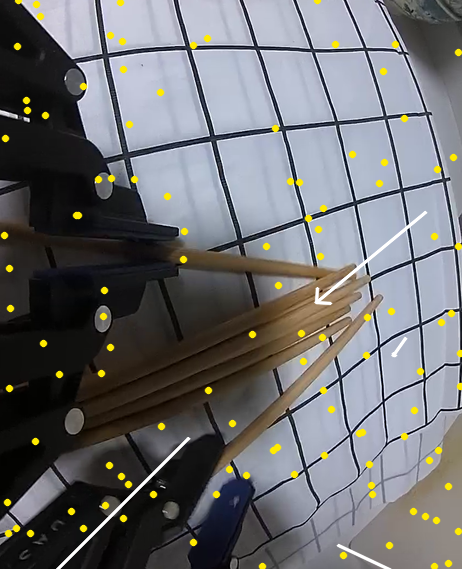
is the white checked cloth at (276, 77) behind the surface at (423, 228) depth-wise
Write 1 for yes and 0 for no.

0

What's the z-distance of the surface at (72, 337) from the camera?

That's 71 millimetres.

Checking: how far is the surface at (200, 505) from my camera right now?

Looks like 148 millimetres.

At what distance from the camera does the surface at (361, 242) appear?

About 181 millimetres.

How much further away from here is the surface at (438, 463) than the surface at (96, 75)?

The surface at (438, 463) sits 150 millimetres further back.

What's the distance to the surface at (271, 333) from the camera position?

Maybe 153 millimetres.

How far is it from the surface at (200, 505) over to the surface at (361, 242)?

approx 173 millimetres

